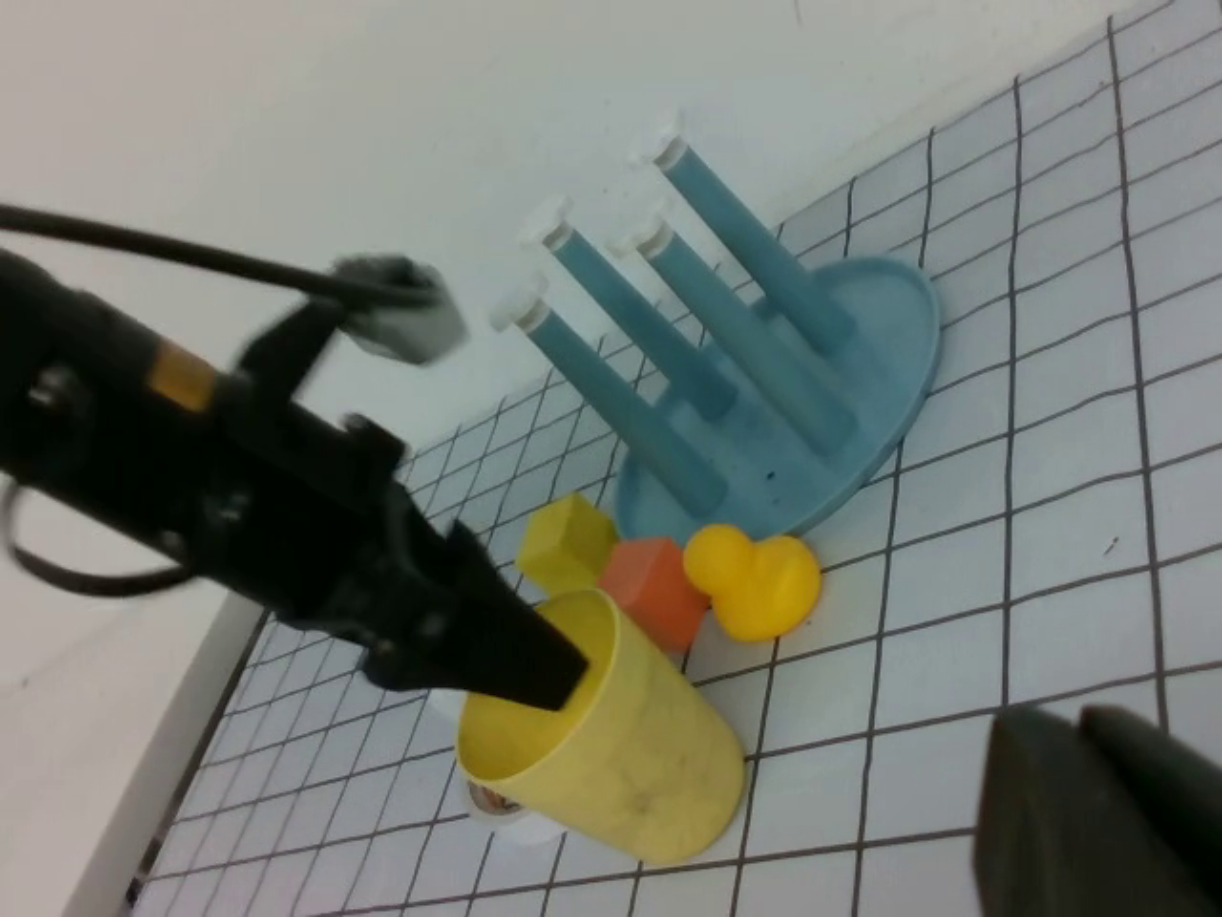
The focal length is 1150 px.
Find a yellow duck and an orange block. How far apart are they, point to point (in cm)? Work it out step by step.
Yellow duck: at (760, 587), depth ~ 37.8 cm
Orange block: at (642, 577), depth ~ 40.2 cm
Offset across the image ~ 3.8 cm
Depth offset = 40.2 - 37.8 = 2.4 cm
Distance = sqrt(offset across the image**2 + depth offset**2) = sqrt(3.8**2 + 2.4**2) = 4.5 cm
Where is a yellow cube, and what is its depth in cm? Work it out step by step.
Location: (569, 539)
Edge pixels: (543, 590), (587, 501)
Size in pixels = sqrt((587 - 543)**2 + (590 - 501)**2) = 99 px
Actual size ~ 4.1 cm
Distance = focal length * actual size / size in pixels = 1150 * 4.1 / 99 = 47.6 cm
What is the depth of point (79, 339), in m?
0.251
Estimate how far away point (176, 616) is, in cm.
77.5
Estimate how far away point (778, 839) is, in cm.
33.3
